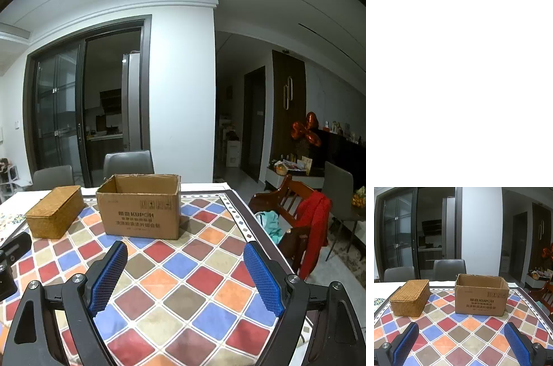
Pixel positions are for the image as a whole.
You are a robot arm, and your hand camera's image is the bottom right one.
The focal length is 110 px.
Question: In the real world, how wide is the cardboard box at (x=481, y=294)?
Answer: 231 mm

